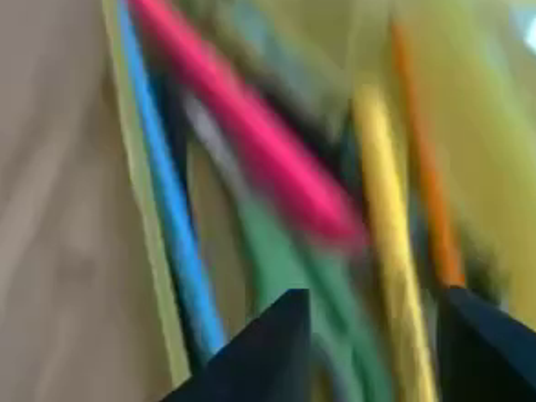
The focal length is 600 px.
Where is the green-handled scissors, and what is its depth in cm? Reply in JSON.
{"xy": [293, 264], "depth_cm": 19.3}
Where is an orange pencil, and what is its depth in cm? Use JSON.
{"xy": [443, 243], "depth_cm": 20.7}
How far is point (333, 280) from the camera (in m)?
0.196
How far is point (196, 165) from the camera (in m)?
0.204
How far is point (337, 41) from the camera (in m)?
0.253
